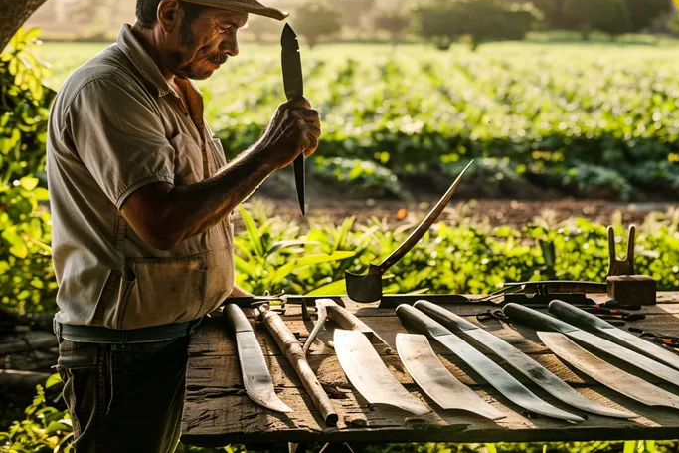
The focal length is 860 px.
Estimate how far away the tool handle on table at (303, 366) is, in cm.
229.5
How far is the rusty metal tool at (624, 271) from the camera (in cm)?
318.8
